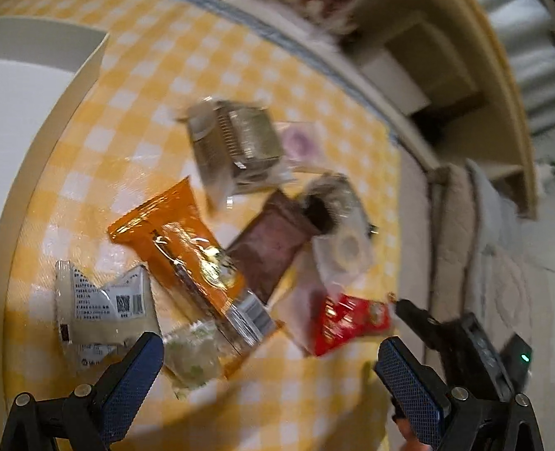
In camera coordinates, the checked cloth at pixel column 270, row 438 has a depth of 17.5 cm.
From the lens, the point at column 271, row 389 is about 19.2 cm away.
In camera coordinates, the point at column 148, row 359 has a depth of 8.1 cm.
The camera sees the point at column 81, row 122 at a depth of 15.8 cm.
Measured from the camera, the point at column 441, row 390 is 5.6 cm away.
The camera is separated from the point at column 331, row 423 by 21.4 cm.
From the checked cloth at pixel column 270, row 438 to the point at column 331, row 423 it is 8.0 cm.
